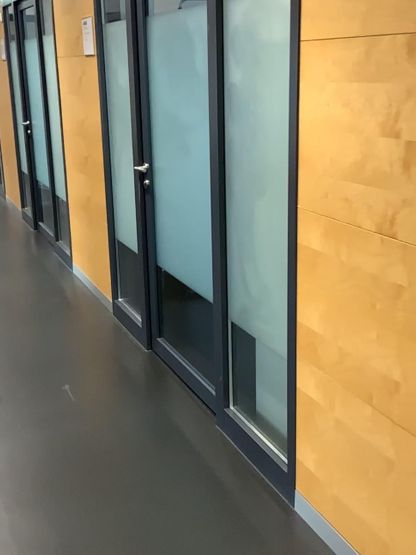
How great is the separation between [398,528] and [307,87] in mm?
1267

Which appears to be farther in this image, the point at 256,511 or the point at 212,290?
the point at 212,290

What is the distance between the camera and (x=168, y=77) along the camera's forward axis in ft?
14.7

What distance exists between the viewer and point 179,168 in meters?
4.38

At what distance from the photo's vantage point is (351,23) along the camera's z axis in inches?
73.9

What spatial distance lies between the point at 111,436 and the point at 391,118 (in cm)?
185

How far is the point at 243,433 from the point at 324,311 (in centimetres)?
92

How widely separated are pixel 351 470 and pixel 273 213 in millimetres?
855

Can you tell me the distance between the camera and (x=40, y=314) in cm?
440

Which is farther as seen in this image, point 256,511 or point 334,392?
point 256,511

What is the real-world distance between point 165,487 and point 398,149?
5.08ft

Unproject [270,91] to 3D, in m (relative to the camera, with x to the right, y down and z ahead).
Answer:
(0.24, -0.72, 2.79)

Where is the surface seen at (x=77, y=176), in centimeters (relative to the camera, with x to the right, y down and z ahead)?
(-86, -67, 468)

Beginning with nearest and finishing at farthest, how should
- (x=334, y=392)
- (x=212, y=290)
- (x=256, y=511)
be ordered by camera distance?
(x=334, y=392) < (x=256, y=511) < (x=212, y=290)

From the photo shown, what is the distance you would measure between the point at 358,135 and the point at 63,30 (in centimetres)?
309

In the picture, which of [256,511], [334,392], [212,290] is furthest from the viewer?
[212,290]

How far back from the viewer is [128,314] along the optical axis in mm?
3995

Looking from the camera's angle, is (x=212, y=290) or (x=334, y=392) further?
(x=212, y=290)

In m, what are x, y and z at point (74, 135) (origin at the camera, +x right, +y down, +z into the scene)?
(-0.87, -0.92, 4.59)

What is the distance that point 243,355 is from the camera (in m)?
2.90

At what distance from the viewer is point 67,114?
462cm

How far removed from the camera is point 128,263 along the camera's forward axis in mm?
3878

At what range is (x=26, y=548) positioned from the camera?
2354 mm
